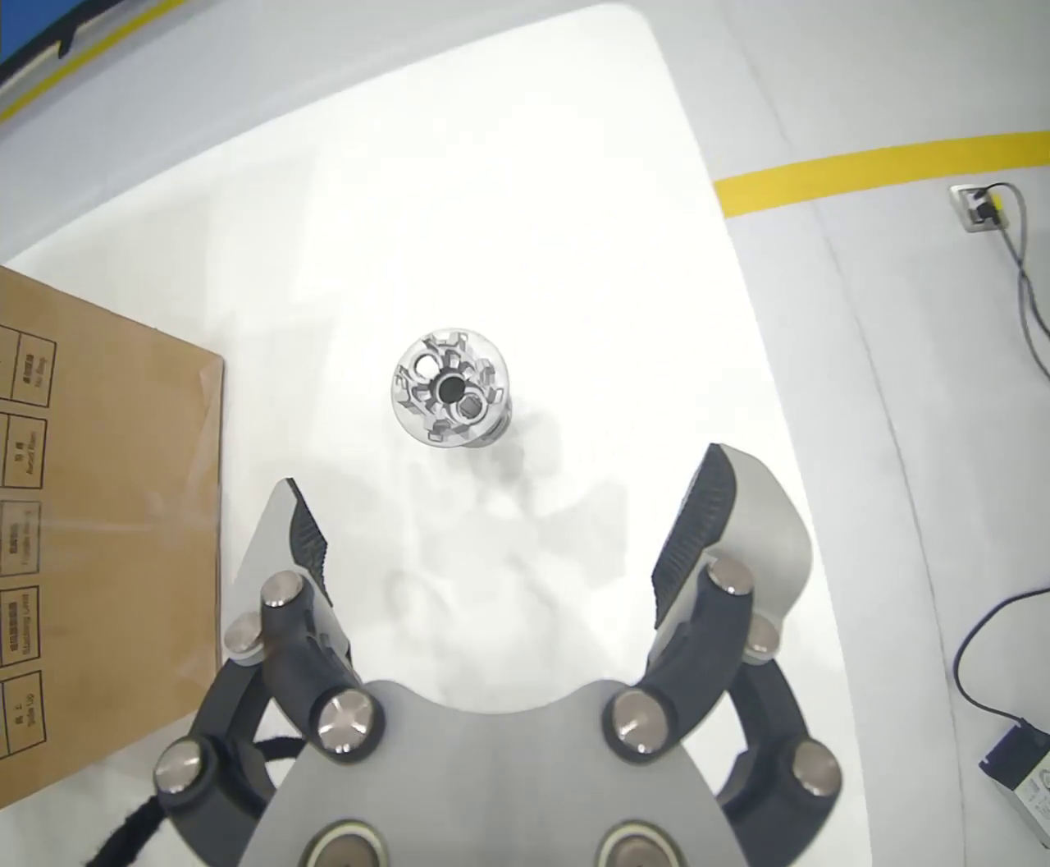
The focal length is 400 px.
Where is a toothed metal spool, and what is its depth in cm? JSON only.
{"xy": [449, 389], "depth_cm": 19.2}
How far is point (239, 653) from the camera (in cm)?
7.6
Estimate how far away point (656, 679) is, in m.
0.065
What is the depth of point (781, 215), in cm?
85.3
